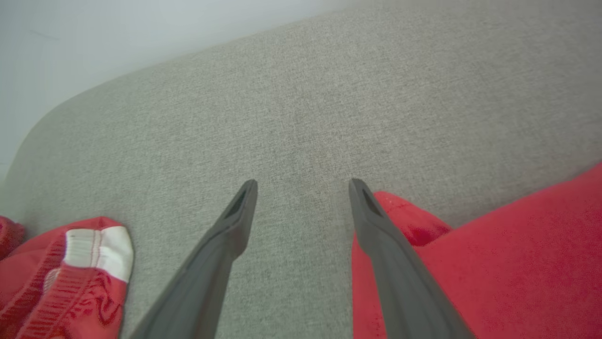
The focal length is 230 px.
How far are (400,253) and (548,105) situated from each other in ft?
0.541

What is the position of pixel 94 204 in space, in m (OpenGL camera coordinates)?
(-0.170, -0.020, -0.180)

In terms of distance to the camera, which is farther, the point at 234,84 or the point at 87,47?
the point at 87,47

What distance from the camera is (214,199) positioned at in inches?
6.20

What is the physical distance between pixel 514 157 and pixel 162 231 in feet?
0.764

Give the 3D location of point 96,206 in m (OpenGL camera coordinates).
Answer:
(-0.167, -0.022, -0.179)

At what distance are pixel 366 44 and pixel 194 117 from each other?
0.158 m

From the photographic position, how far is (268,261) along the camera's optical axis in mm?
137

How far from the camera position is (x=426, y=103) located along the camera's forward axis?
15.6 centimetres

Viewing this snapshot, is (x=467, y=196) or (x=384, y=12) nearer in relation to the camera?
(x=467, y=196)

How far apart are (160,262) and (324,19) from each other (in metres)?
0.253

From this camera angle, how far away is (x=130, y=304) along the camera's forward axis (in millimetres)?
144

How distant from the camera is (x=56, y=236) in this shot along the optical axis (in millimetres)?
144

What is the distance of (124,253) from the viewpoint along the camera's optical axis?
149 mm

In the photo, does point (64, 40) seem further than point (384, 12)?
Yes

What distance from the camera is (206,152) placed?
0.175 m

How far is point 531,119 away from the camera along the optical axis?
0.139m

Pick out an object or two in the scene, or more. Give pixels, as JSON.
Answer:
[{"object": "red cloth", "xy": [517, 263]}]
